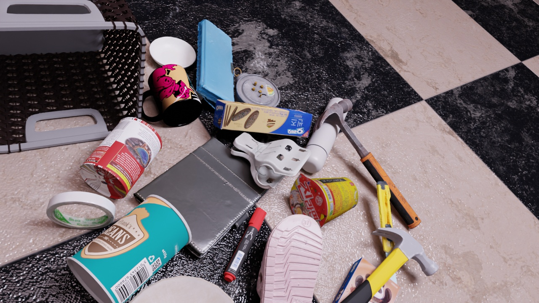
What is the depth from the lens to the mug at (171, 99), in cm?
78.3
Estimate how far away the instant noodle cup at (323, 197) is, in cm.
75.4
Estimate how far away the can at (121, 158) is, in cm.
66.4
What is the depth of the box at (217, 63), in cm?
87.6
